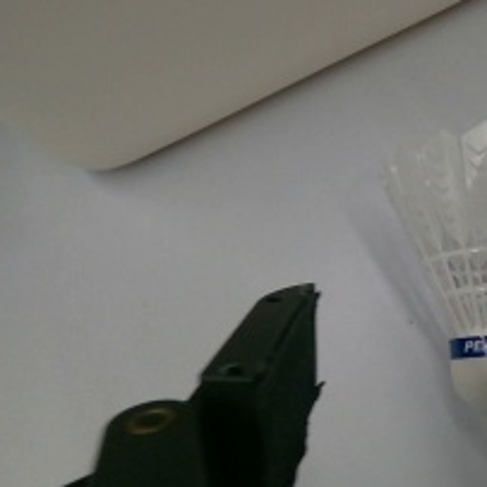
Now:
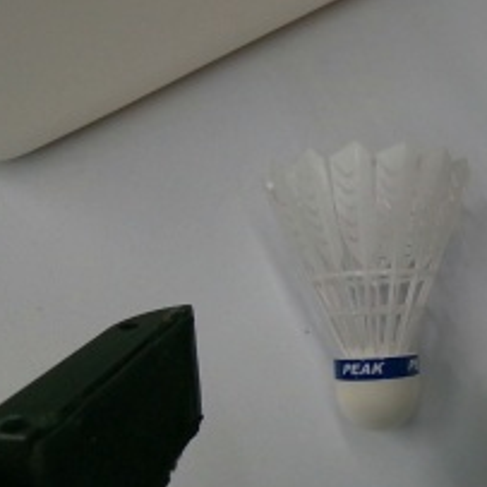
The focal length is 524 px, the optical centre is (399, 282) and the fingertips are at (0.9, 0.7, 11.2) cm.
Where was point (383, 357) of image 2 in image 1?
out of view
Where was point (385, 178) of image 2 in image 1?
out of view
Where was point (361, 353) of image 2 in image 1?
[481, 331]
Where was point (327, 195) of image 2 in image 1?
[458, 172]
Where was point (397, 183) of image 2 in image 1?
out of view
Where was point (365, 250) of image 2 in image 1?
out of view
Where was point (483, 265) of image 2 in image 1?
out of view
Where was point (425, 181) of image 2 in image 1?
out of view
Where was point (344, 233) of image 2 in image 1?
[472, 209]
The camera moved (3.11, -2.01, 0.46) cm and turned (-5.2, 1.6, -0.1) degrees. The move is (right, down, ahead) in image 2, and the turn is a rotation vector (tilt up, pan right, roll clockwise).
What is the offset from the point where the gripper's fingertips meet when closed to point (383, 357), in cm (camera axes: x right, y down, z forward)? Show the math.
Match in image 1: out of view, so can't triangulate
Depth ≈ 14.8 cm
Right of the camera = (x - centre x) × depth / focal length = (383 - 399) × 14.8 / 524 = -0.5 cm
Down from the camera = (y - centre y) × depth / focal length = (357 - 282) × 14.8 / 524 = 2.1 cm
From the fingertips = (right, down, depth) - fingertips = (-0.5, 2.1, 14.8) - (0.9, 0.7, 11.2) = (-1.4, 1.4, 3.6) cm
Would closing now pinch that exact spot? no
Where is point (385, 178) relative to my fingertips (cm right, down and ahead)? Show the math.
Match in image 1: out of view, so can't triangulate
Depth ≈ 13.7 cm
Right of the camera = (x - centre x) × depth / focal length = (385 - 399) × 13.7 / 524 = -0.4 cm
Down from the camera = (y - centre y) × depth / focal length = (178 - 282) × 13.7 / 524 = -2.7 cm
From the fingertips = (right, down, depth) - fingertips = (-0.4, -2.7, 13.7) - (0.9, 0.7, 11.2) = (-1.3, -3.4, 2.5) cm
Would closing now pinch that exact spot? no
